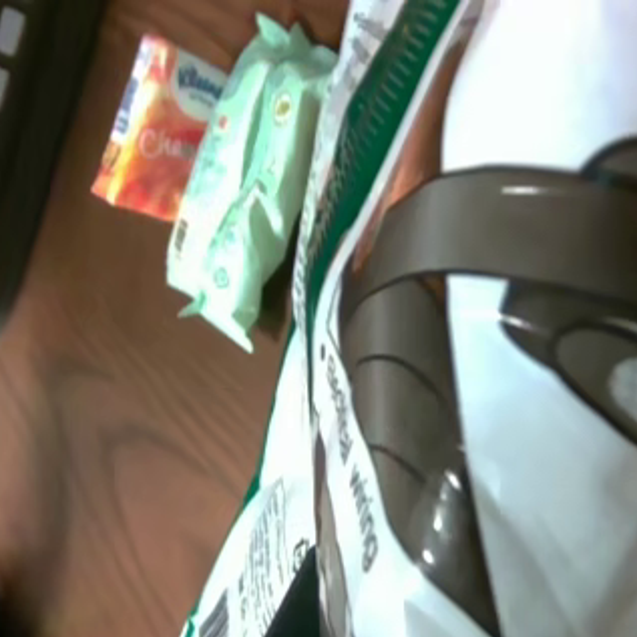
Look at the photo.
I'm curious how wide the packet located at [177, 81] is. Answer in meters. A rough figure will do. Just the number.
0.04

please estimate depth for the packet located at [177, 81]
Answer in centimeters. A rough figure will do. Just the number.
28

